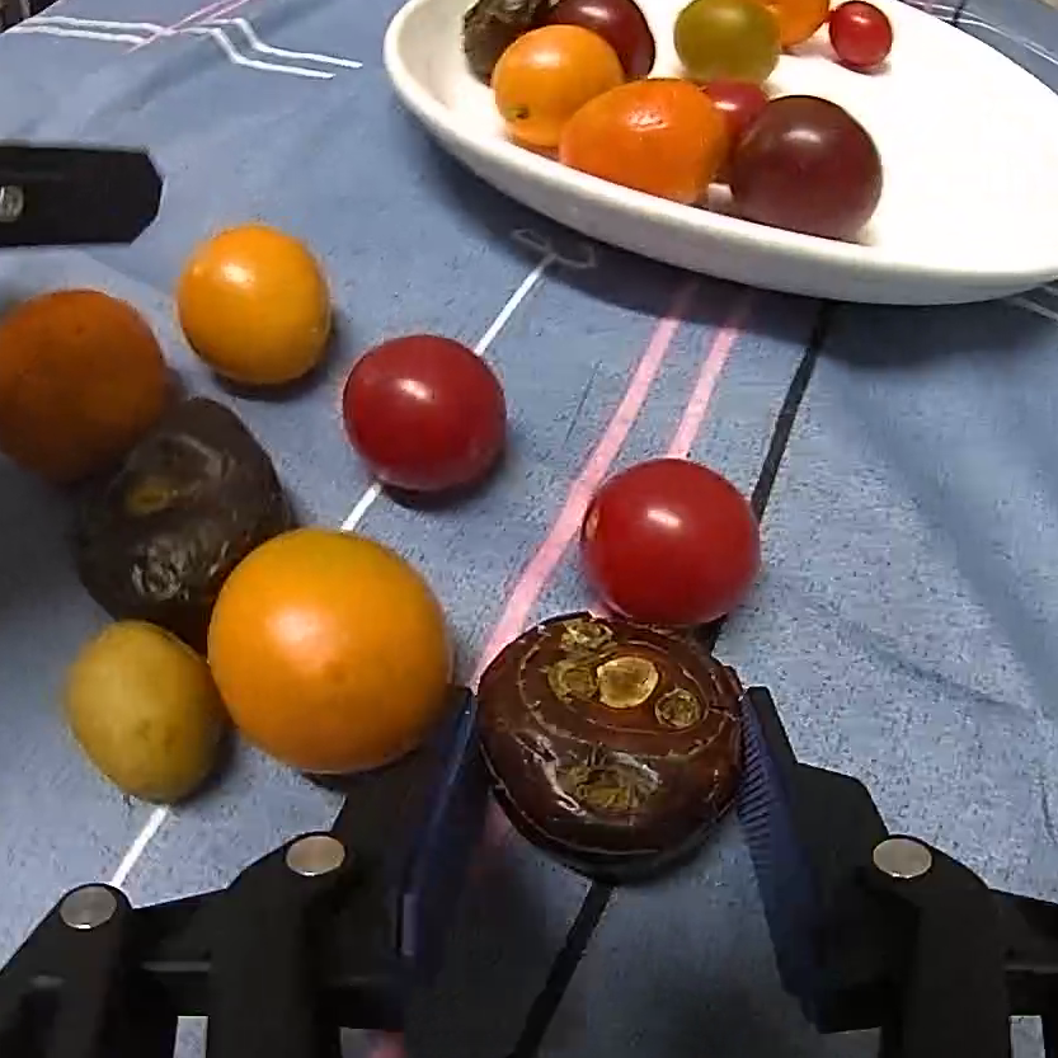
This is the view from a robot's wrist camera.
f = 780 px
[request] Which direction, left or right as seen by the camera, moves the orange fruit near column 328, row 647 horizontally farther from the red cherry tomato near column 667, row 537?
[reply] left
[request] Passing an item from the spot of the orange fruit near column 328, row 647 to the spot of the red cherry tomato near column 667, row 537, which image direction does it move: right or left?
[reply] right
